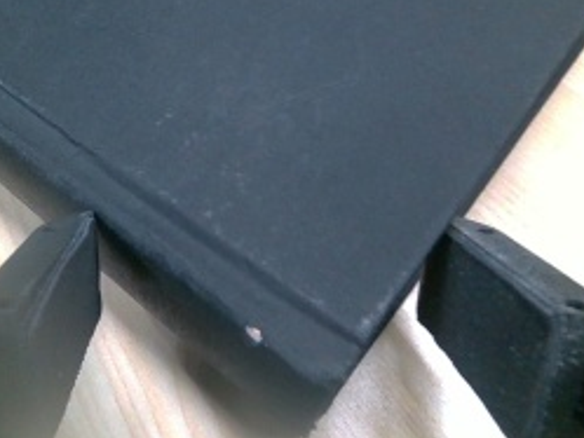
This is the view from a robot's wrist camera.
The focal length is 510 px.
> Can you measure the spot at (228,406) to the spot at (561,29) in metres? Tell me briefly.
Around 0.113 meters.
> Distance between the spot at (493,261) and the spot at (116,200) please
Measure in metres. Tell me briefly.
0.064 meters or so.
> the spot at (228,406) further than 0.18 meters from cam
nope
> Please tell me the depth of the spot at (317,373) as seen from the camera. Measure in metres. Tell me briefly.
About 0.079 meters from the camera.
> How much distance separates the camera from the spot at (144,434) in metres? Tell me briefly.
Somewhere near 0.114 meters.
